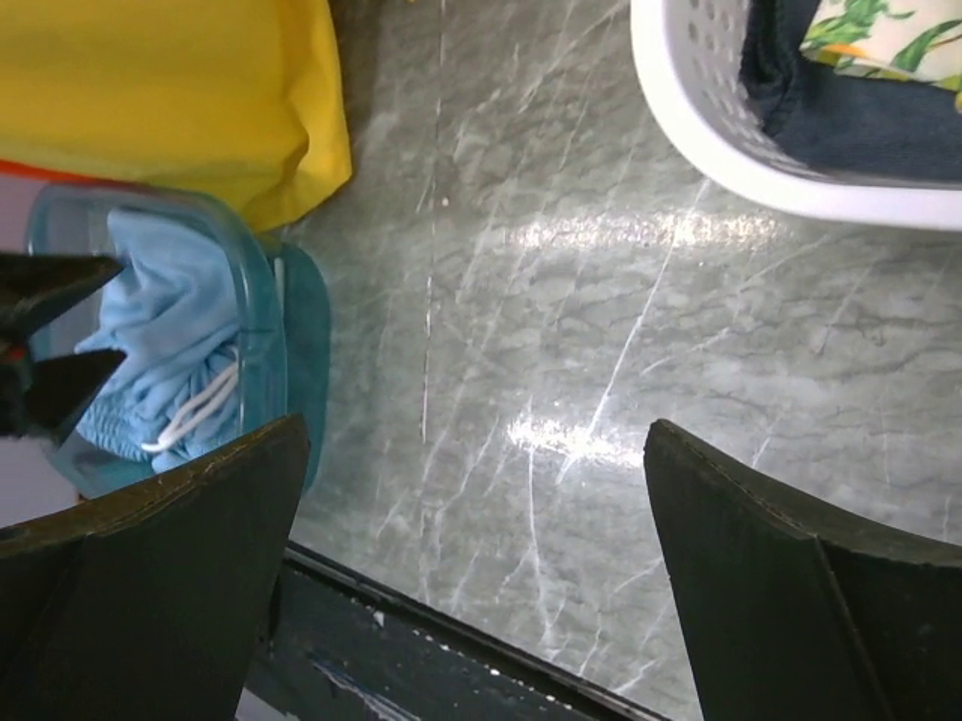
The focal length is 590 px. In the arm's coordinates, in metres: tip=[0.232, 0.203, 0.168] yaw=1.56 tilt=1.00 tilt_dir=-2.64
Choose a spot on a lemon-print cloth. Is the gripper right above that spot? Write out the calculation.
Lemon-print cloth: at (869, 38)
Where the gripper would land: (688, 382)
Gap right in the picture ≈ 0.072 m
Gap up in the picture ≈ 0.123 m
Picture right, in the arm's axes = (cos(yaw), sin(yaw)) = (cos(1.56), sin(1.56)) = (0.011, 1.000)
Picture up, in the arm's axes = (-sin(yaw), cos(yaw)) = (-1.000, 0.011)
Move = gap right × picture right + gap up × picture up = 0.072 × (0.011, 1.000) + 0.123 × (-1.000, 0.011) = (-0.122, 0.073) m
Goal = tip + move = (0.232, 0.203) + (-0.122, 0.073) = (0.110, 0.276) m
Length of the move = √((-0.122)² + 0.073²) = 0.142 m
Lined up (within 0.02 m)? 0.142 ≥ 0.02, so no
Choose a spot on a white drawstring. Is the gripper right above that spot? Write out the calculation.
White drawstring: at (221, 386)
Where the gripper would land: (688, 382)
Gap right in the picture ≈ -0.337 m
Gap up in the picture ≈ -0.020 m
Picture right, in the arm's axes = (cos(yaw), sin(yaw)) = (cos(1.56), sin(1.56)) = (0.011, 1.000)
Picture up, in the arm's axes = (-sin(yaw), cos(yaw)) = (-1.000, 0.011)
Move = gap right × picture right + gap up × picture up = -0.337 × (0.011, 1.000) + (-0.020) × (-1.000, 0.011) = (0.016, -0.337) m
Goal = tip + move = (0.232, 0.203) + (0.016, -0.337) = (0.248, -0.134) m
Length of the move = √(0.016² + (-0.337)²) = 0.337 m
Lined up (within 0.02 m)? 0.337 ≥ 0.02, so no
